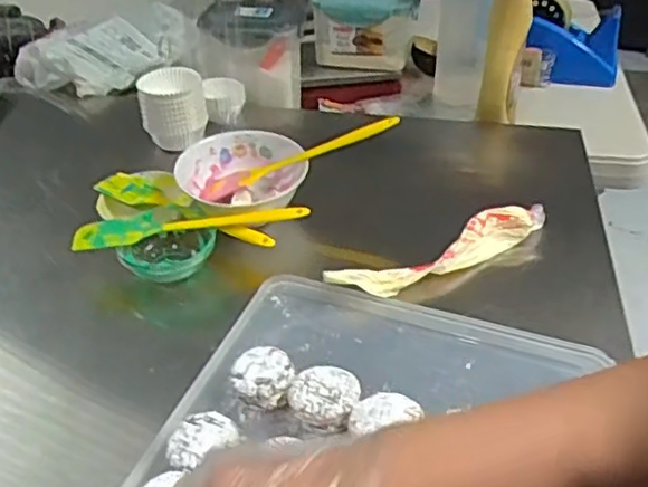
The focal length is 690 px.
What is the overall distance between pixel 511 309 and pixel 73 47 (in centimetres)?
69.8

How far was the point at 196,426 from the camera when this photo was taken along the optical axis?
475 mm

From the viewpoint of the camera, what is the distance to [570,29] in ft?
3.36

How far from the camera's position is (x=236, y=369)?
1.682 feet

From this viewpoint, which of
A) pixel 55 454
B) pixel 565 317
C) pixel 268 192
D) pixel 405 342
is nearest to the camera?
pixel 55 454

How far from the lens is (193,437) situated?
468mm

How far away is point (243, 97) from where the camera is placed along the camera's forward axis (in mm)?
868

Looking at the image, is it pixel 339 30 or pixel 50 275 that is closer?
pixel 50 275

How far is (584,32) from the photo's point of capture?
1016mm

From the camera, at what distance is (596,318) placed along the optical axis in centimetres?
62.0

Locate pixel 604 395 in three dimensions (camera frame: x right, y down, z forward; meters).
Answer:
(0.120, 0.065, 0.297)

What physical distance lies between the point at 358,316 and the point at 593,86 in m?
0.64

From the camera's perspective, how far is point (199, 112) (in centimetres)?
80.6

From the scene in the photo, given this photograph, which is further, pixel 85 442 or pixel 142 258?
pixel 142 258

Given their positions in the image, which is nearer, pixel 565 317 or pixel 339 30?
pixel 565 317

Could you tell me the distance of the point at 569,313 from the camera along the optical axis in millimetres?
619

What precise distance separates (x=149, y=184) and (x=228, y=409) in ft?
0.93

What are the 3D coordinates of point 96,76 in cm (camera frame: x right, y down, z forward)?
(-30.4, -22.4, 92.7)

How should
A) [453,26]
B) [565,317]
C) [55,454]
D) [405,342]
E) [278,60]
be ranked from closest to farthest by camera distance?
[55,454] → [405,342] → [565,317] → [278,60] → [453,26]

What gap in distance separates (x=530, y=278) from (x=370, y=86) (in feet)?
1.48

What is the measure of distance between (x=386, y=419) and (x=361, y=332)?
110mm

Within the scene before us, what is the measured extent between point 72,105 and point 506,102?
0.57 metres

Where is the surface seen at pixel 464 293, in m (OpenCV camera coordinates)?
(0.125, 0.044, 0.617)
